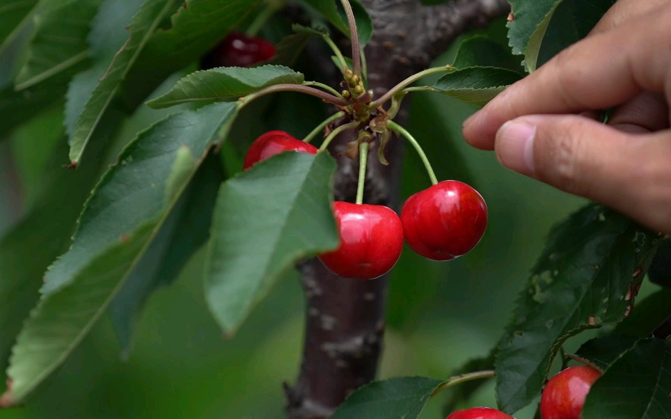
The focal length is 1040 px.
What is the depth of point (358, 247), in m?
0.264
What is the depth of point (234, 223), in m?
0.228
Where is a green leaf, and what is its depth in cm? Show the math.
Position in the image: (569, 296)
Edges: (498, 403), (626, 219)
Size in the image = √((626 − 498)² + (403 − 219)²) = 224 px
Physical size ≈ 6.6 cm
Distance from the camera = focal length × physical size ÷ size in the image = 1040 × 6.6 ÷ 224 = 30.6 cm
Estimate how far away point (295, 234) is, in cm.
22.4
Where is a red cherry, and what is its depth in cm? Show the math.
Position in the image: (444, 220)
Edges: (404, 235), (486, 204)
Size in the image = √((486 − 404)² + (235 − 204)²) = 88 px
Physical size ≈ 2.4 cm
Distance from the camera = focal length × physical size ÷ size in the image = 1040 × 2.4 ÷ 88 = 28.4 cm
